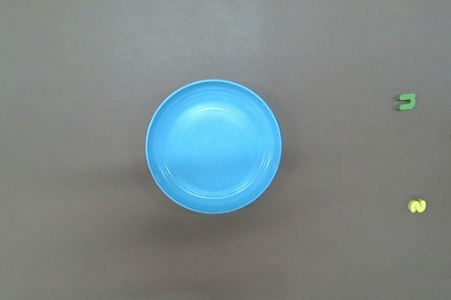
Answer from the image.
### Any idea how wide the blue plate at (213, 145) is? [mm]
~196 mm

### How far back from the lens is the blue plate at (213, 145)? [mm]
~521 mm

